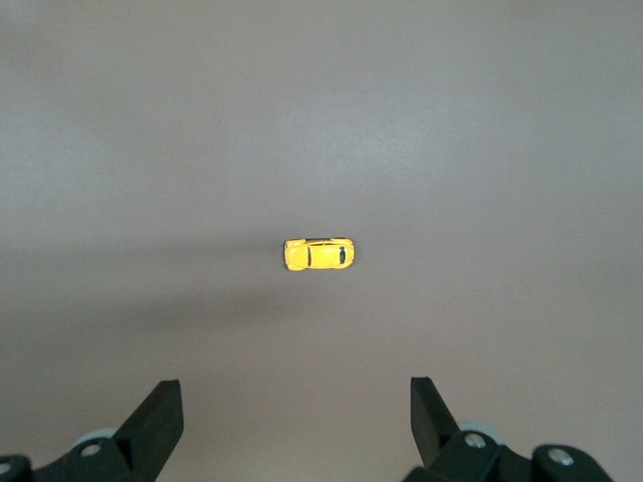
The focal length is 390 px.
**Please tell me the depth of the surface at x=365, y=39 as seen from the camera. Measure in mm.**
570 millimetres.

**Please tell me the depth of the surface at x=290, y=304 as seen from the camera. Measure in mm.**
626 millimetres.

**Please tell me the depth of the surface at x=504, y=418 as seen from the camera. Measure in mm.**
668 millimetres.

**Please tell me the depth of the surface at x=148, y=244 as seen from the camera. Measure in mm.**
602 millimetres.

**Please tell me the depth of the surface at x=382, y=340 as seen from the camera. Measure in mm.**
640 millimetres.

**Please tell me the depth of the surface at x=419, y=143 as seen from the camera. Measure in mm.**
596 millimetres.

